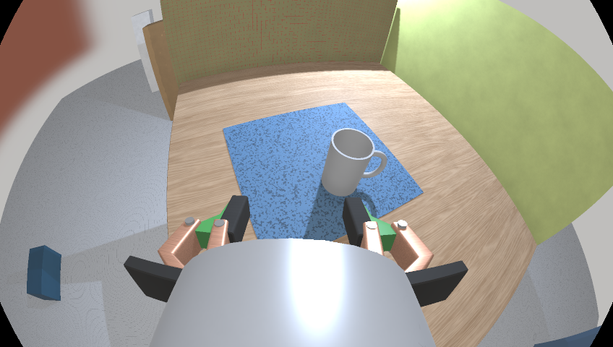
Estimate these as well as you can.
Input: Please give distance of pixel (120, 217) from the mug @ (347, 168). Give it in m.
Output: 1.633
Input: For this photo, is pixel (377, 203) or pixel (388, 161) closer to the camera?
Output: pixel (377, 203)
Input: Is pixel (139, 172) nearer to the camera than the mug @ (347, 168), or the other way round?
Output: mug @ (347, 168)
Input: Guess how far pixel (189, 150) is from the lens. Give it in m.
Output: 0.390
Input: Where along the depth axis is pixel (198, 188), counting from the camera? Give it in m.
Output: 0.338
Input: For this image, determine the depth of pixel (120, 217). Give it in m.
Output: 1.048
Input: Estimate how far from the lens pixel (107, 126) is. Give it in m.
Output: 1.600
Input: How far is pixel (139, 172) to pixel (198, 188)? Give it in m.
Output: 1.511
